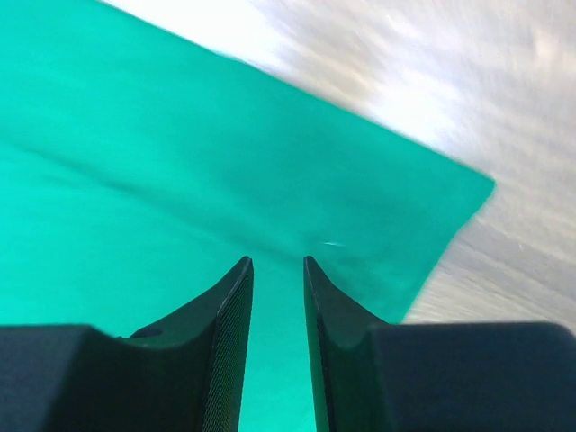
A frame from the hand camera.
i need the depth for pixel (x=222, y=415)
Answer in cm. 8.5 cm.
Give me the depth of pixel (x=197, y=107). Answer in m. It's roughly 0.199 m from the lens.
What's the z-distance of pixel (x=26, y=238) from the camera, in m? Depth: 0.242 m.
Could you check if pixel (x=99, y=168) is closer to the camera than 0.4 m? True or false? True.
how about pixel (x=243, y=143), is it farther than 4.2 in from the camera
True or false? True.
